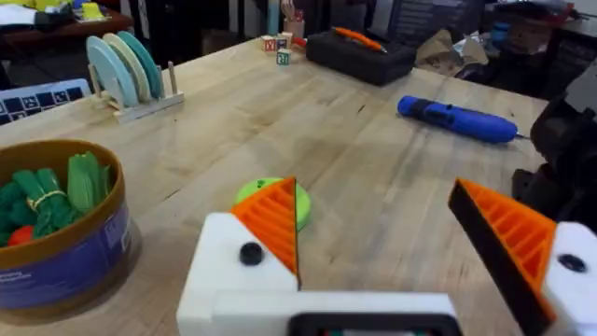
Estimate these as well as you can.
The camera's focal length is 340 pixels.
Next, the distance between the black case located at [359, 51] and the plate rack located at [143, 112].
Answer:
approx. 496 mm
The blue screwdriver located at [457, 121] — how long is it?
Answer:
approx. 240 mm
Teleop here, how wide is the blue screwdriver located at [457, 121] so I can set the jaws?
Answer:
approx. 48 mm
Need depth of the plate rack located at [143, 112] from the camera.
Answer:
approx. 569 mm
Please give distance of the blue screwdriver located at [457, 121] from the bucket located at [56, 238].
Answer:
approx. 602 mm
